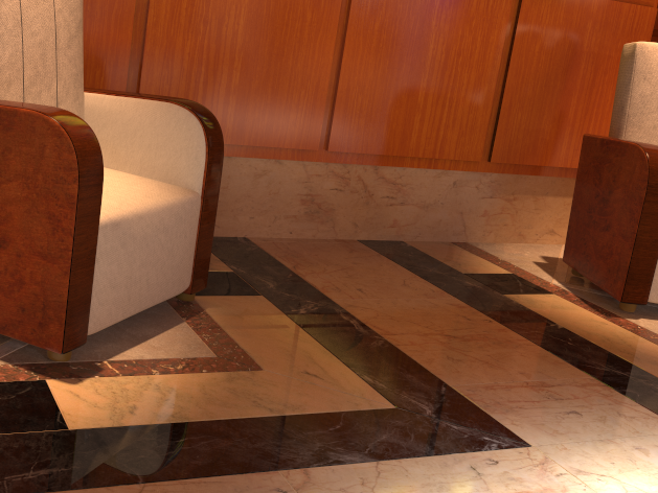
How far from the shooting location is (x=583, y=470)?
2.14 m

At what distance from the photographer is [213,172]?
2.67 m

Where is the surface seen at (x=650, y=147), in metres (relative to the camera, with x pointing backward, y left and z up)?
(-3.37, -1.13, 0.35)

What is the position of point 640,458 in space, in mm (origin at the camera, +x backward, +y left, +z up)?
(-2257, -723, -491)

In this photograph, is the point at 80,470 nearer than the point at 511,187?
Yes

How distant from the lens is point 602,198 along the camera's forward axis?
361cm

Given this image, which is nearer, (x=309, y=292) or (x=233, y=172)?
(x=309, y=292)

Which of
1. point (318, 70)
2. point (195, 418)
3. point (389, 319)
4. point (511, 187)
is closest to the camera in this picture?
point (195, 418)

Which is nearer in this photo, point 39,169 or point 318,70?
point 39,169

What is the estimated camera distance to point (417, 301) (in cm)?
317

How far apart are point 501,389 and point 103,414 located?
1.09 metres

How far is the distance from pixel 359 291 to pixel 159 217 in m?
0.95

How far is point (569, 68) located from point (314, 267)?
1569 mm

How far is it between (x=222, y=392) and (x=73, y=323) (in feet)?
1.27

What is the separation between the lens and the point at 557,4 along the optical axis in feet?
13.0

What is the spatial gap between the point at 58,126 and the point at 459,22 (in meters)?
2.17

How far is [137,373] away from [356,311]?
3.02 ft

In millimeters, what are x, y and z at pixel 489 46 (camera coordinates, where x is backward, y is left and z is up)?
(-3861, -660, 830)

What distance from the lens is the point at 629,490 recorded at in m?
2.08

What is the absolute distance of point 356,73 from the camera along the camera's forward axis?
11.8 feet

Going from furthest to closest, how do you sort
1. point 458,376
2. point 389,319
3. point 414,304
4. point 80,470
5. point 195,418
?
1. point 414,304
2. point 389,319
3. point 458,376
4. point 195,418
5. point 80,470

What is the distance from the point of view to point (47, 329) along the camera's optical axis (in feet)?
7.01

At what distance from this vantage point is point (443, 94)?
382 centimetres
